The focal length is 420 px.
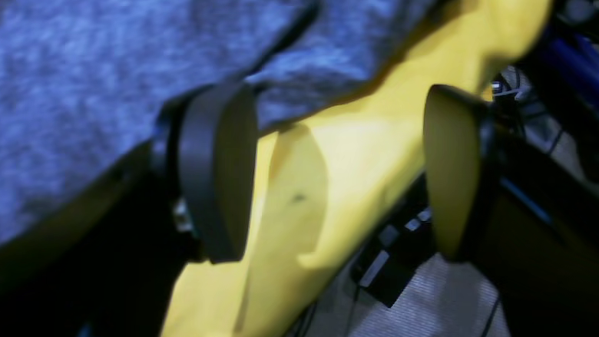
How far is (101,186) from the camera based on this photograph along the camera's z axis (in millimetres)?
78

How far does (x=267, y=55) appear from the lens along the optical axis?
13.7 centimetres

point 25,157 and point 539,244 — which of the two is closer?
point 539,244

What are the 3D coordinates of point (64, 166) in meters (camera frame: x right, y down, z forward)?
(-0.068, -0.001, 0.134)

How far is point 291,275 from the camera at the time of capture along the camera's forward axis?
15.0cm

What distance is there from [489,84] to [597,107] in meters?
0.104

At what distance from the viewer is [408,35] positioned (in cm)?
13.1

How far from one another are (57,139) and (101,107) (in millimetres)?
16

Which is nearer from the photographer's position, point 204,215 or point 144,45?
point 204,215

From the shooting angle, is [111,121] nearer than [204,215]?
No

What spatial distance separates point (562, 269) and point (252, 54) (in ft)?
0.346

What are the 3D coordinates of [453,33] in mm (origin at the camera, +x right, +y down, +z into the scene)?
(55, -48, 141)

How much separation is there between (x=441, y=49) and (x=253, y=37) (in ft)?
0.214

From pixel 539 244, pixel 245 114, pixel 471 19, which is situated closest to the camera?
pixel 539 244

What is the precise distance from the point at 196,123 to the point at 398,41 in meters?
0.075

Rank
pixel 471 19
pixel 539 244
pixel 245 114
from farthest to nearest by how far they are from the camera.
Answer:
pixel 471 19 → pixel 245 114 → pixel 539 244

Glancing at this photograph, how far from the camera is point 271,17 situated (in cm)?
13.3

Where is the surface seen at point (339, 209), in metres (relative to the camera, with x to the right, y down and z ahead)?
(0.014, 0.014, 0.145)

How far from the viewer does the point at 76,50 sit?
133mm

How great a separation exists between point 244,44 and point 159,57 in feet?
0.083

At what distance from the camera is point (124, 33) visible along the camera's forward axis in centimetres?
13.2

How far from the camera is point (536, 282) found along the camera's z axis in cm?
6.7

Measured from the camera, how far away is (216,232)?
0.295ft
